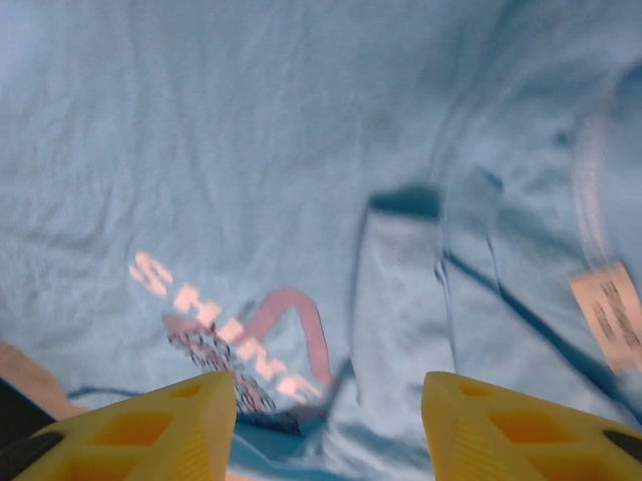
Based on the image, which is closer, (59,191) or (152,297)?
(59,191)

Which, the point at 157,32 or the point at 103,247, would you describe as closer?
the point at 157,32

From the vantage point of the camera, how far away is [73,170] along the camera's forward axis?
21.4 centimetres

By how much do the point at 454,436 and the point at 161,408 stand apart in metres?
0.05

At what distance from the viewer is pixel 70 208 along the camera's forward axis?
23.9cm

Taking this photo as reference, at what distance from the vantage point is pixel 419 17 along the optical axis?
0.11 meters

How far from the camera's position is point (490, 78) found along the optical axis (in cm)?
11.0

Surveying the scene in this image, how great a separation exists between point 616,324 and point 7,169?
0.33 meters

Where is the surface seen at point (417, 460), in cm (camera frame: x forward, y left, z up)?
(23.0, -5.6, -12.8)

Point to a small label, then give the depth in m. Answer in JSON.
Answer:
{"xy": [607, 306], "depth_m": 0.136}

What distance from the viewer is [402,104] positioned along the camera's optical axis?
0.12 meters

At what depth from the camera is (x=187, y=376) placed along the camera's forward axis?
317 millimetres

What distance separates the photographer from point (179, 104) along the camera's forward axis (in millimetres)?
159

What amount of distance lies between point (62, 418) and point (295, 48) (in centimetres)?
73.6

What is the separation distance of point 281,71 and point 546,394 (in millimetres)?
173

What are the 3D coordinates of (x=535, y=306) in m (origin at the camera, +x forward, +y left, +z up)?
(0.148, -0.081, -0.023)

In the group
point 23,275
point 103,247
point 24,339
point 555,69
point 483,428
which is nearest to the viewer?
point 483,428

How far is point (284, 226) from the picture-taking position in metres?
0.17
